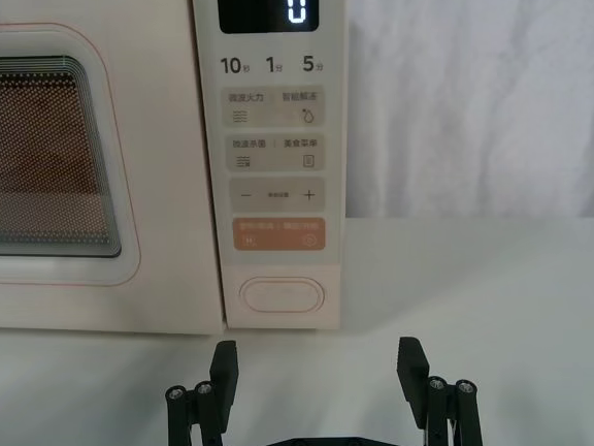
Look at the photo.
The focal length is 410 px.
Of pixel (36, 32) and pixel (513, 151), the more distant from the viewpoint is pixel (513, 151).
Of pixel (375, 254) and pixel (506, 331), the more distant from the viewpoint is pixel (375, 254).
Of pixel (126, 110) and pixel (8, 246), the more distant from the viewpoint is pixel (8, 246).
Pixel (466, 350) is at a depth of 28.6 centimetres.
